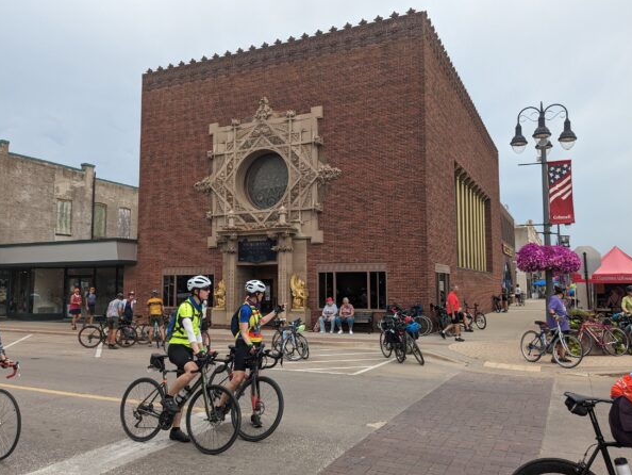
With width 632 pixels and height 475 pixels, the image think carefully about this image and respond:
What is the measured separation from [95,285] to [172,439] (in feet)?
77.0

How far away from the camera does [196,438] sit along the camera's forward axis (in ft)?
18.8

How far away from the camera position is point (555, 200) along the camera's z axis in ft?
50.0

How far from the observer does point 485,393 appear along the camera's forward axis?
29.8ft

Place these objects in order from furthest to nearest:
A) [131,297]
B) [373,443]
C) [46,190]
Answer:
[46,190] → [131,297] → [373,443]

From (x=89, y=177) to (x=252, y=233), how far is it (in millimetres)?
20661

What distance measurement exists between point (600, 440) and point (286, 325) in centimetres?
1148

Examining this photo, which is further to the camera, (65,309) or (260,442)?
(65,309)

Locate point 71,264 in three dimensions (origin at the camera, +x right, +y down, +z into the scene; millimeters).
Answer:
(-12417, 1378, 27141)

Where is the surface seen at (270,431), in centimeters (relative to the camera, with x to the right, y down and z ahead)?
(-51, 220, 604)

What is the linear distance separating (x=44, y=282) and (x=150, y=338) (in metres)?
15.6

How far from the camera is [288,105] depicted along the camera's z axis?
72.4 ft

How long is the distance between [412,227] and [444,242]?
10.8ft

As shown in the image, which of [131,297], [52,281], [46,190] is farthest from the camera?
[46,190]

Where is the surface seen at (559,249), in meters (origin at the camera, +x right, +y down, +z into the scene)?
(6.73, 0.34, 14.78)

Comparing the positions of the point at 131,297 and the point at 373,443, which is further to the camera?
the point at 131,297

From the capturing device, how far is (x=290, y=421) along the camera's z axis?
22.5 feet

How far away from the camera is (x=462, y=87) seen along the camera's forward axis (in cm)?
2677

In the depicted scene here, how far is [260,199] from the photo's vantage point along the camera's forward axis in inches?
903

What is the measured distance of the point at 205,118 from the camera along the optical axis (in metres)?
24.1

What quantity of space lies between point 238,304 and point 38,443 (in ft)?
54.1

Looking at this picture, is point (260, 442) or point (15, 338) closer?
point (260, 442)

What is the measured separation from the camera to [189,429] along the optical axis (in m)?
5.71
